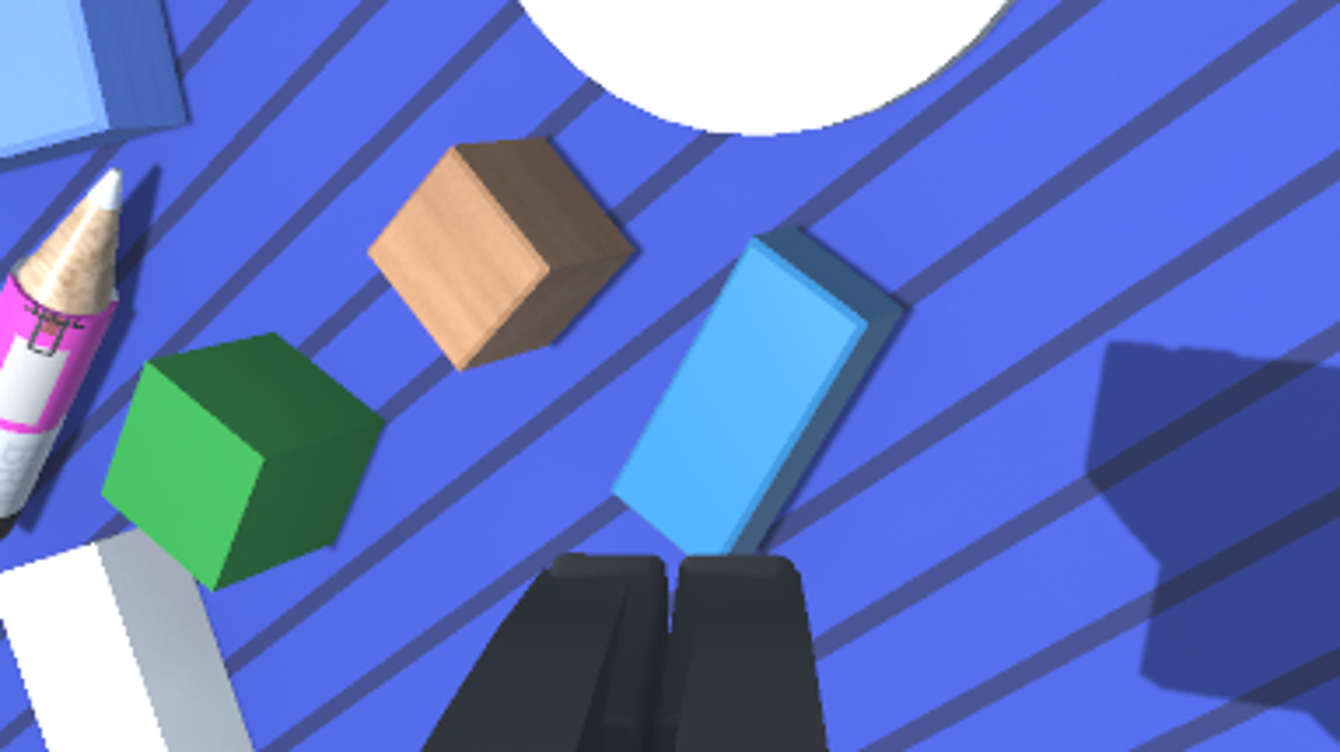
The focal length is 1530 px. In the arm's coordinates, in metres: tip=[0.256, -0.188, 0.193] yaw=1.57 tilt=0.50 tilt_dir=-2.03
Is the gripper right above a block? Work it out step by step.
Block: pixel (753, 396)
Going straight down, the gripper lands at: (1058, 390)
Gap right in the picture ≈ -0.040 m
Gap up in the picture ≈ -0.003 m
Picture right, in the arm's axes = (cos(yaw), sin(yaw)) = (cos(1.57), sin(1.57)) = (0.001, 1.000)
Picture up, in the arm's axes = (-sin(yaw), cos(yaw)) = (-1.000, 0.001)
Move = gap right · picture right + gap up · picture up = -0.040 · (0.001, 1.000) + (-0.003) · (-1.000, 0.001) = (0.003, -0.040) m
Target = tip + move = (0.256, -0.188) + (0.003, -0.040) = (0.259, -0.228) m
Length of the move = √(0.003² + (-0.040)²) = 0.040 m
Lined up (within 0.02 m)? 0.040 ≥ 0.02, so no
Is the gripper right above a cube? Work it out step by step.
Cube: pixel (498, 250)
Going straight down, the gripper lands at: (1058, 390)
Gap right in the picture ≈ -0.077 m
Gap up in the picture ≈ 0.017 m
Picture right, in the arm's axes = (cos(yaw), sin(yaw)) = (cos(1.57), sin(1.57)) = (0.001, 1.000)
Picture up, in the arm's axes = (-sin(yaw), cos(yaw)) = (-1.000, 0.001)
Move = gap right · picture right + gap up · picture up = -0.077 · (0.001, 1.000) + 0.017 · (-1.000, 0.001) = (-0.017, -0.077) m
Target = tip + move = (0.256, -0.188) + (-0.017, -0.077) = (0.239, -0.265) m
Length of the move = √((-0.017)² + (-0.077)²) = 0.079 m
Lined up (within 0.02 m)? 0.079 ≥ 0.02, so no
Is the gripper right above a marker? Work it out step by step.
Marker: pixel (26, 376)
Going straight down, the gripper lands at: (1058, 390)
Gap right in the picture ≈ -0.190 m
Gap up in the picture ≈ -0.016 m
Picture right, in the arm's axes = (cos(yaw), sin(yaw)) = (cos(1.57), sin(1.57)) = (0.001, 1.000)
Picture up, in the arm's axes = (-sin(yaw), cos(yaw)) = (-1.000, 0.001)
Move = gap right · picture right + gap up · picture up = -0.190 · (0.001, 1.000) + (-0.016) · (-1.000, 0.001) = (0.016, -0.190) m
Target = tip + move = (0.256, -0.188) + (0.016, -0.190) = (0.272, -0.378) m
Length of the move = √(0.016² + (-0.190)²) = 0.191 m
Lined up (within 0.02 m)? 0.191 ≥ 0.02, so no
